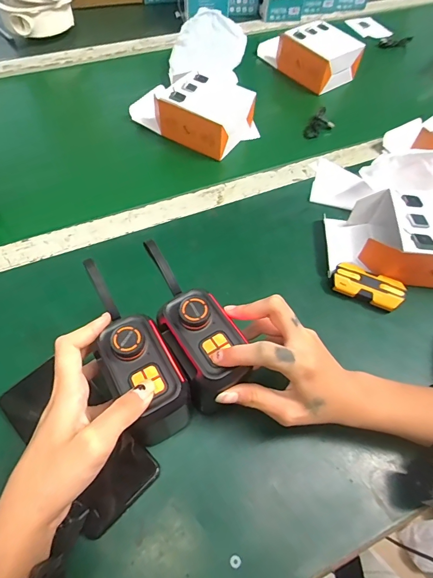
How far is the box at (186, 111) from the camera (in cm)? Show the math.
Edge pixels: (151, 90), (258, 137)
Real size ≈ 18.4 cm
Size in the image = √((258 − 151)² + (137 − 90)²) = 117 px
Focal length ≈ 360 px
Distance from the camera = focal length × real size / size in the image = 360 × 18.4 / 117 = 56.6 cm
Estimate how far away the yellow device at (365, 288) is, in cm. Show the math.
Edge pixels: (331, 273), (404, 300)
Real size ≈ 8.9 cm
Size in the image = √((404 − 331)² + (300 − 273)²) = 78 px
Distance from the camera = focal length × real size / size in the image = 360 × 8.9 / 78 = 41.1 cm
